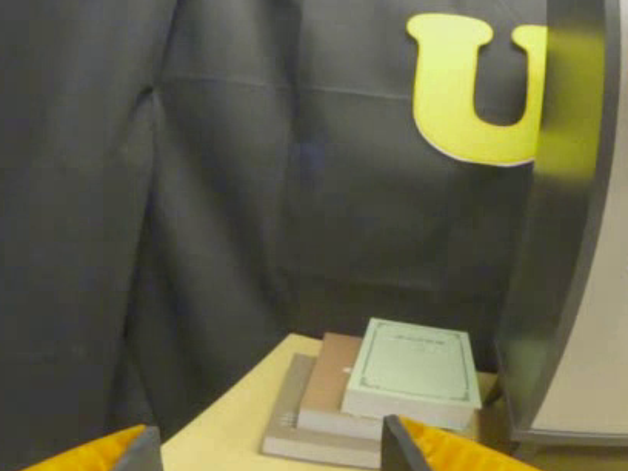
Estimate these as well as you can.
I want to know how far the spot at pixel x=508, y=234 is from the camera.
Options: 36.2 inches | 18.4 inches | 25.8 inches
36.2 inches
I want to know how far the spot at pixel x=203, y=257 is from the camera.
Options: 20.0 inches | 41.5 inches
41.5 inches
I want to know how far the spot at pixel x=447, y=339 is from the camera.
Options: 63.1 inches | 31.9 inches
31.9 inches
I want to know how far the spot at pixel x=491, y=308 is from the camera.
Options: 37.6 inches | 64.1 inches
37.6 inches
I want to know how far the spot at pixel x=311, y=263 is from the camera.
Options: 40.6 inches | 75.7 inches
40.6 inches
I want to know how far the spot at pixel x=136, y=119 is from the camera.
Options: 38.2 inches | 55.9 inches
38.2 inches
